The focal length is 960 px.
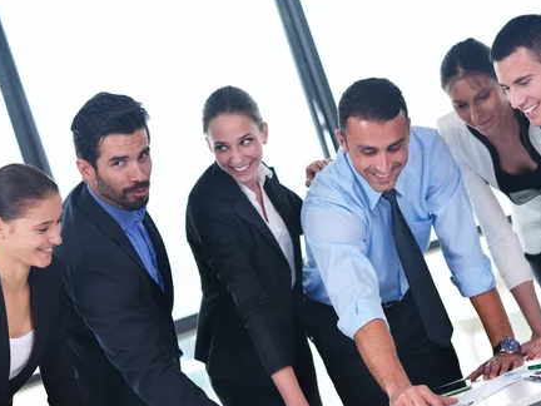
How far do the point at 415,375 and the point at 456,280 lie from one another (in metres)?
0.30

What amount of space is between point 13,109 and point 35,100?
0.41 ft

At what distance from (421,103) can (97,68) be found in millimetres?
1532

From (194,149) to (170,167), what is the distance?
133mm

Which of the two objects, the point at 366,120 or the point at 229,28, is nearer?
the point at 366,120

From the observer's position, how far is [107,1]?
439 cm

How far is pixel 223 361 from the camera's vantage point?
2.95 meters

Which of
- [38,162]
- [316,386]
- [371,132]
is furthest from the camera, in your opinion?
[38,162]

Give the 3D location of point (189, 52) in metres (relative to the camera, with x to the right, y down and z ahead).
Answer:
(-0.37, -0.69, 4.44)

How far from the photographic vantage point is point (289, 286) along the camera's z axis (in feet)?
9.56

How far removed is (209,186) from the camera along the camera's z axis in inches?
115

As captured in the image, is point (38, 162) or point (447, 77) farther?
point (38, 162)

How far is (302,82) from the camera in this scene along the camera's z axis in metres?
4.49

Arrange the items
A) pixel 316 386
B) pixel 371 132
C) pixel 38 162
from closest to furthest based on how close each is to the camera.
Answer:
pixel 371 132, pixel 316 386, pixel 38 162

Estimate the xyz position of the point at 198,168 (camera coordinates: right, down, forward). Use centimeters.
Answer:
(-32, -15, 433)

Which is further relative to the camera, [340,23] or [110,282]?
[340,23]

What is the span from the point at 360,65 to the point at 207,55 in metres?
0.73

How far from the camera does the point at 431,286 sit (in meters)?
2.71

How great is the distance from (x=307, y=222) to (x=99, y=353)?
716 mm

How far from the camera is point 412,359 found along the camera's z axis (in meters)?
2.76

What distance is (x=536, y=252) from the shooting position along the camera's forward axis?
10.6ft

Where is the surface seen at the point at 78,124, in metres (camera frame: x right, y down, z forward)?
(-0.53, -0.22, 2.69)

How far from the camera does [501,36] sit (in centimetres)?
260
